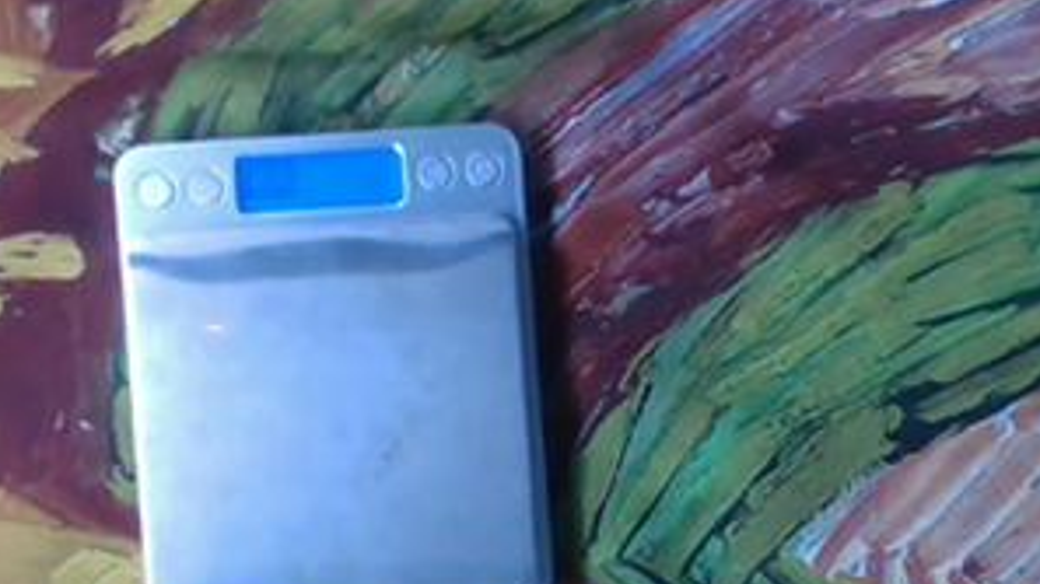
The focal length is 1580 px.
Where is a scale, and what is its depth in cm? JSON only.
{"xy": [337, 368], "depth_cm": 39.4}
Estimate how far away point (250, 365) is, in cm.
39.3
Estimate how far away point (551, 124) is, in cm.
40.5
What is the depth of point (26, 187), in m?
0.403
